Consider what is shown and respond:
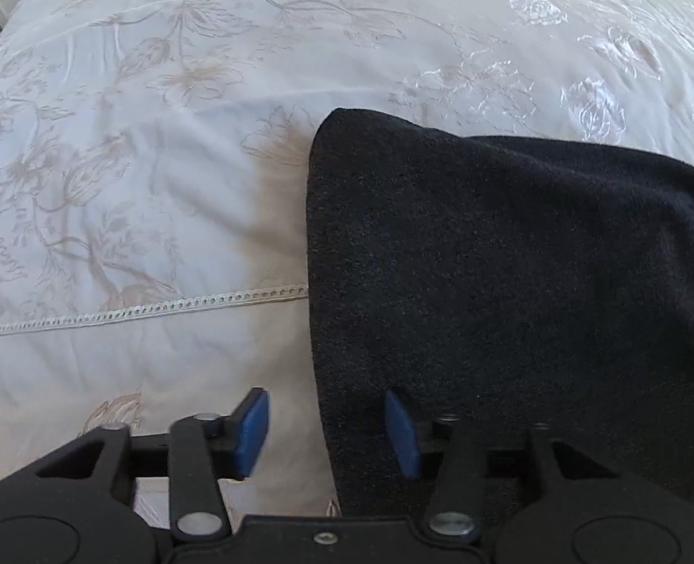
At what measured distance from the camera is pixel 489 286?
16.9cm

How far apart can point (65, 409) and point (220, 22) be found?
12.50 inches

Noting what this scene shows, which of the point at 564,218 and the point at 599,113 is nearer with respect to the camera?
the point at 564,218

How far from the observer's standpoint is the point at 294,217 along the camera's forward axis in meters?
0.216

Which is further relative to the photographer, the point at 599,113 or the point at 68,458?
the point at 599,113

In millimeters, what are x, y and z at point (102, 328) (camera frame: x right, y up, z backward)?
(-131, -24, -200)

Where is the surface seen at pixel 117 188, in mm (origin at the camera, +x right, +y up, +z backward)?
(-142, 60, -234)

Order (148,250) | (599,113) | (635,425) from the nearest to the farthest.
(635,425), (148,250), (599,113)

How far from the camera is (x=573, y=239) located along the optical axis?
0.585 ft

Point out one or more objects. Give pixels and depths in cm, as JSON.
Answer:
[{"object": "dark charcoal fleece pants", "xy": [523, 291], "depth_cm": 17.0}, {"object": "cream embroidered bedspread", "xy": [123, 182], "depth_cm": 23.5}]

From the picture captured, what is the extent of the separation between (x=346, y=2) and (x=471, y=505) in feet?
1.198

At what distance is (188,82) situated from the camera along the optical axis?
0.270m

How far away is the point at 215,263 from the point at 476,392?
0.139 m

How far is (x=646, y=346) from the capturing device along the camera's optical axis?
166mm

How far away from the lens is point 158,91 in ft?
0.882

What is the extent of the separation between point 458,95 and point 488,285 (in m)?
0.150

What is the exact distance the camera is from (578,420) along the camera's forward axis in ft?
0.535

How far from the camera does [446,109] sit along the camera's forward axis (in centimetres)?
24.9
